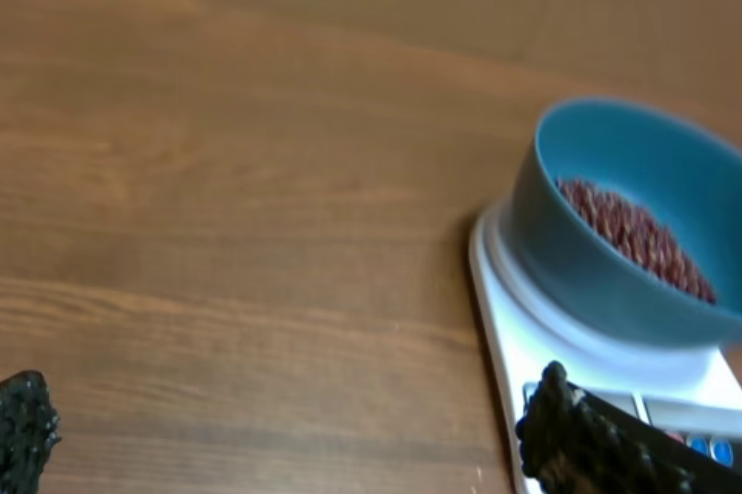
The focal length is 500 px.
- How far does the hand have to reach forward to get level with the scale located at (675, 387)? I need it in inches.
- 5.7 inches
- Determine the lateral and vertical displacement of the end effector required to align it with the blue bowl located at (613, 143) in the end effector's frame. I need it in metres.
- right 0.217 metres, down 0.029 metres
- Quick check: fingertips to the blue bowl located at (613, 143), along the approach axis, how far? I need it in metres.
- 0.262 metres
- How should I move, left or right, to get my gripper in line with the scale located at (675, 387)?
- right
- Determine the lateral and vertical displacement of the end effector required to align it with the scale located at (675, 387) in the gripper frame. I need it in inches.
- right 8.6 inches, down 5.5 inches
